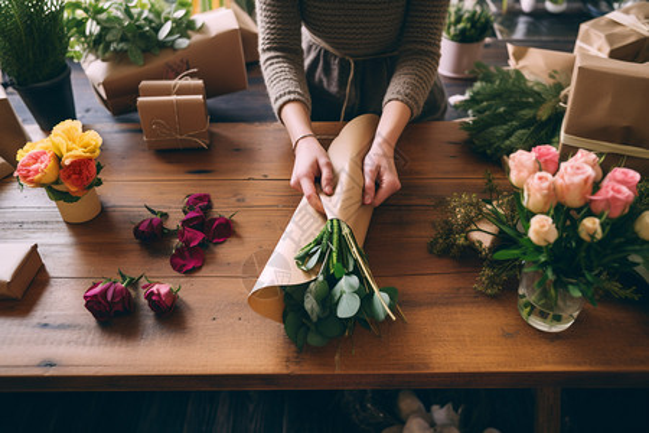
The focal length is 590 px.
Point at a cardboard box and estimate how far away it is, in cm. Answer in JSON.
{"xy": [172, 64], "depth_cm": 146.8}
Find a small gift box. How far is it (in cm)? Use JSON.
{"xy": [173, 114], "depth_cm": 125.0}
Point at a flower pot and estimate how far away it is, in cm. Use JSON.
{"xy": [49, 100], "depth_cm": 138.0}
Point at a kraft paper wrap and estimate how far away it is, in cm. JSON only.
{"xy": [316, 221], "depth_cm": 102.8}
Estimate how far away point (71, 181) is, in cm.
104.1
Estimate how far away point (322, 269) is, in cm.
93.8
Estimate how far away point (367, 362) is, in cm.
92.0
